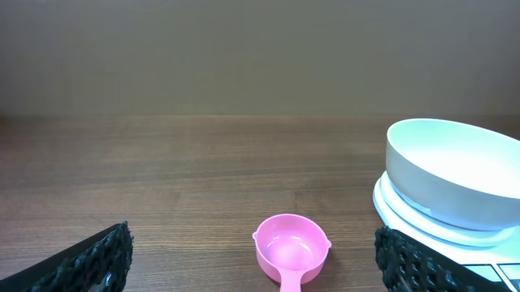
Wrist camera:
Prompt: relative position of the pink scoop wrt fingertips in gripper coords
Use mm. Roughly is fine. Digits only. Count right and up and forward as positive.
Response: 33, -155, 135

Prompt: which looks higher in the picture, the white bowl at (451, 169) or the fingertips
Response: the white bowl at (451, 169)

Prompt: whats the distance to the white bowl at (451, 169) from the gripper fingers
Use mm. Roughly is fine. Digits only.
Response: 373

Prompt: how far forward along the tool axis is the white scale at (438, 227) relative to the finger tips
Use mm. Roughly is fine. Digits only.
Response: 141

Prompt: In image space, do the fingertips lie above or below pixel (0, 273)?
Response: above

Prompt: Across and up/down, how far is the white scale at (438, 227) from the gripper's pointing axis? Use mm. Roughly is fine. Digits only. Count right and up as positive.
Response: 189, -127

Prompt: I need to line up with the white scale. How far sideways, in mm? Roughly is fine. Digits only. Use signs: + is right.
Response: 189

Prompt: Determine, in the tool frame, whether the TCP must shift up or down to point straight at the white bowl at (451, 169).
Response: down

